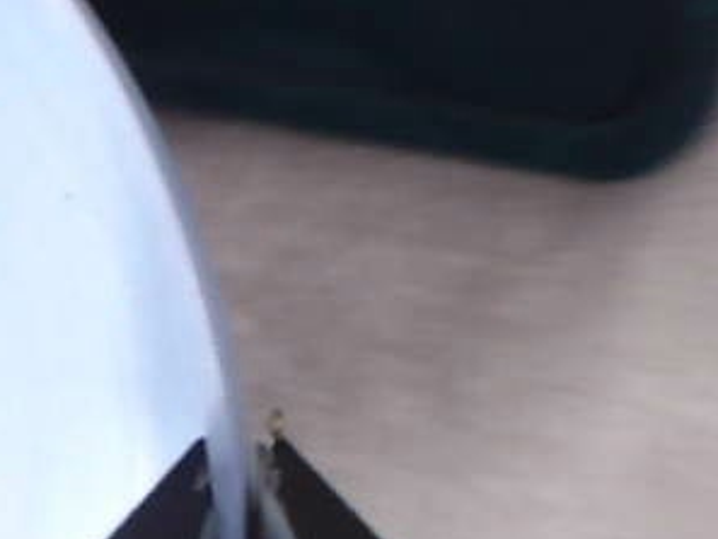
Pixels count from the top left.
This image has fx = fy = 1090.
* **camera-nearest of pixel (235, 124) and pixel (88, 429):** Pixel (88, 429)
* **pixel (228, 252) distance from viewpoint:** 25.7 cm
* **measured distance pixel (624, 337) to pixel (487, 10):** 7.6 cm
* **pixel (624, 337) camera range:** 23.9 cm
* **distance between pixel (228, 252) and pixel (354, 267):** 3.1 cm
* **camera depth of pixel (64, 196):** 14.3 cm
* **range to pixel (487, 10):** 24.1 cm
